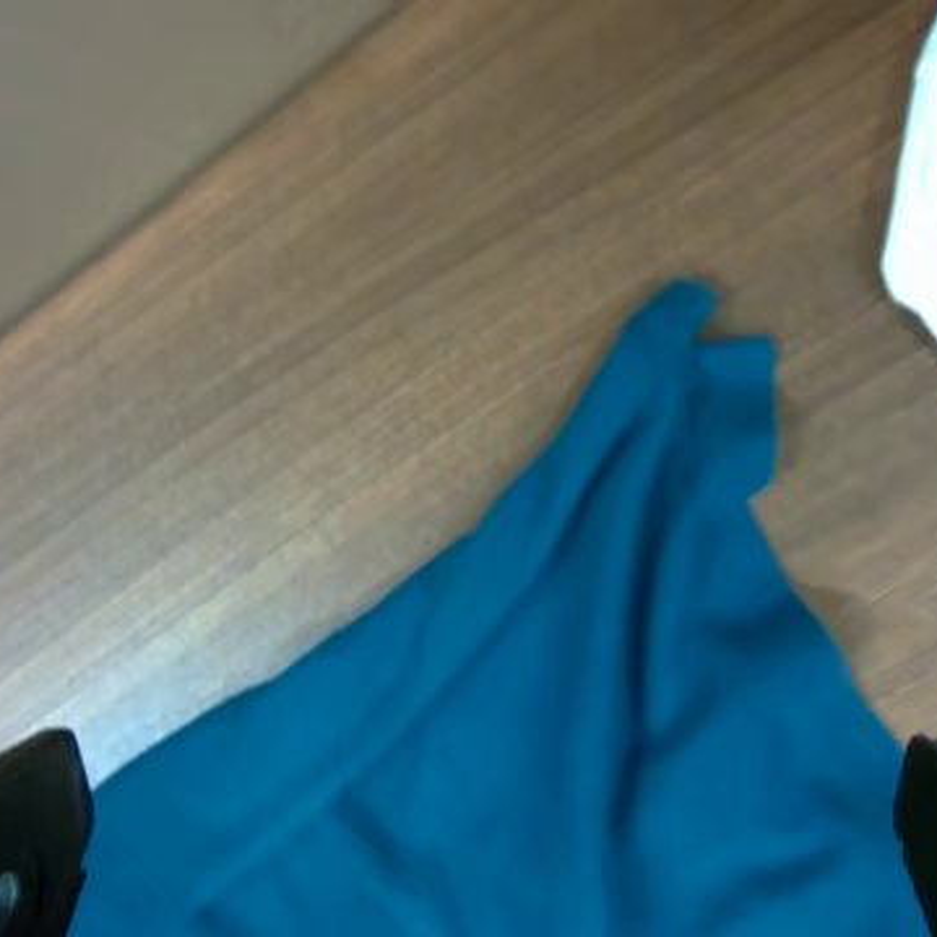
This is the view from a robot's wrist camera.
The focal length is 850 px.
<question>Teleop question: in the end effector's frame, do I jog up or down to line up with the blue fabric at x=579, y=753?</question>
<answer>Down</answer>
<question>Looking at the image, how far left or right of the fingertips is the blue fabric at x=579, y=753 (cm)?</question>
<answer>Right 2.5 cm</answer>
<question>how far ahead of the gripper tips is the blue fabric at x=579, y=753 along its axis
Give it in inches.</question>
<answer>6.8 in</answer>
